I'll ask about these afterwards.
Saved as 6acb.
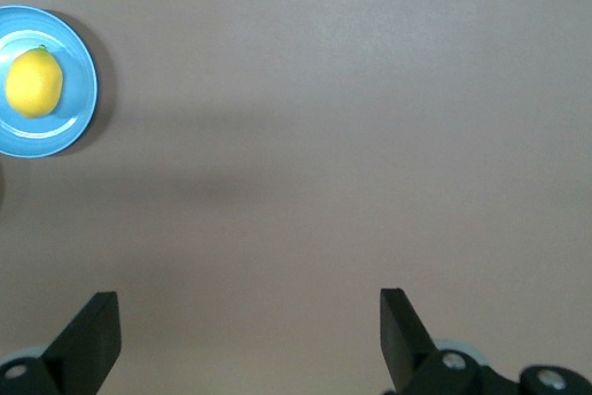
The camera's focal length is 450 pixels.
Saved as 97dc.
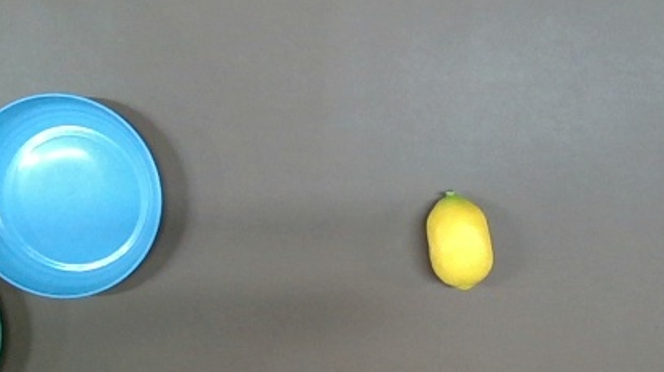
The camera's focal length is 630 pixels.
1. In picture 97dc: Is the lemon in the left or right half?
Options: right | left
right
